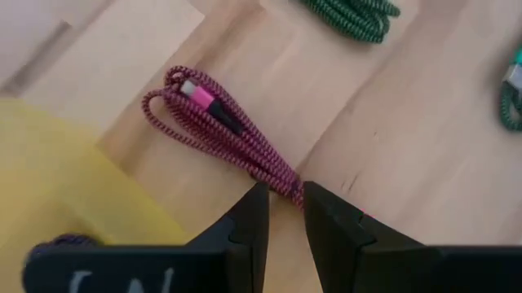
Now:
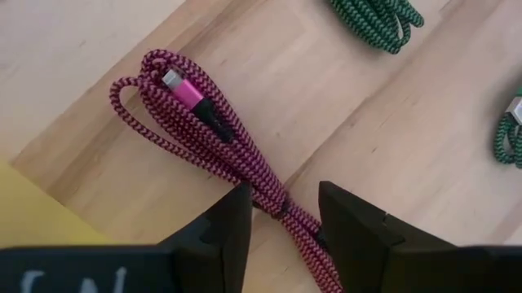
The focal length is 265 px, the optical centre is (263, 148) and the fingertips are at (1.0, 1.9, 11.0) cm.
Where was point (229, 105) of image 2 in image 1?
[237, 104]
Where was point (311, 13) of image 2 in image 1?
[299, 20]
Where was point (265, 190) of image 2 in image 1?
[277, 173]
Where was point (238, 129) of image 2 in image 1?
[246, 123]
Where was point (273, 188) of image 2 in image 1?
[283, 171]
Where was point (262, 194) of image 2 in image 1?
[274, 178]
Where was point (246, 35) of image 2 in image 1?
[246, 47]
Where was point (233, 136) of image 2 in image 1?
[243, 129]
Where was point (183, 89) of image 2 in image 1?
[198, 94]
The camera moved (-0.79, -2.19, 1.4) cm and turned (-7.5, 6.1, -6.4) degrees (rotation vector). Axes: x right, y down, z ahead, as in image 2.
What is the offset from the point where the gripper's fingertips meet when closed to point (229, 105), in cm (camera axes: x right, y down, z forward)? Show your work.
Match in image 1: (237, 104)
Lens distortion: small
Without the rotation = (237, 104) rotated by (7.5, -6.1, 6.4) degrees = (214, 62)
Shift in y = 62 - 105 = -43 px
Pixels from centre = 62 - 148 = -86 px
Depth = (focal length × move down - pixels from centre × move ahead) / shift = (265 × (-2.19) - (-86) × 1.4) / (-43) = (-580.35 - (-120.4)) / (-43) = -459.95 / (-43) = 10.7 cm
Right of the camera = (x - centre x) × depth / focal length = (229 - 263) × 10.7 / 265 = -1.4 cm
Down from the camera = (y - centre y) × depth / focal length = (105 - 148) × 10.7 / 265 = -1.7 cm
Offset = (right, down, depth) - fingertips = (-1.4, -1.7, 10.7) - (1.0, 1.9, 11.0) = (-2.4, -3.6, -0.3) cm
Between the fingers? no
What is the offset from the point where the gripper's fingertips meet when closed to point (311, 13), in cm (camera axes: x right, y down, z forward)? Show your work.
Match in image 1: (299, 20)
Lens distortion: small
Without the rotation = (299, 20) rotated by (7.5, -6.1, 6.4) degrees = (289, -20)
Shift in y = -20 - 13 = -33 px
Pixels from centre = -20 - 148 = -168 px
Depth = (focal length × move down - pixels from centre × move ahead) / shift = (265 × (-2.19) - (-168) × 1.4) / (-33) = (-580.35 - (-235.2)) / (-33) = -345.15 / (-33) = 10.5 cm
Right of the camera = (x - centre x) × depth / focal length = (311 - 263) × 10.5 / 265 = 1.9 cm
Down from the camera = (y - centre y) × depth / focal length = (13 - 148) × 10.5 / 265 = -5.3 cm
Offset = (right, down, depth) - fingertips = (1.9, -5.3, 10.5) - (1.0, 1.9, 11.0) = (0.9, -7.2, -0.5) cm
Between the fingers? no
